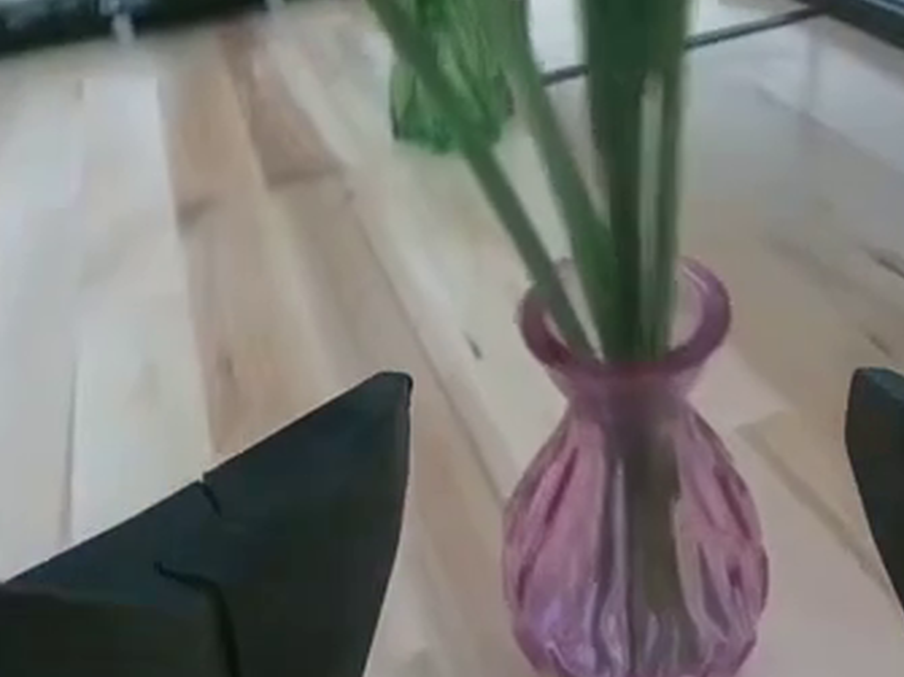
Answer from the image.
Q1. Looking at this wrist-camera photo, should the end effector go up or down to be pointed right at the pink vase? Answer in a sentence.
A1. It's down.

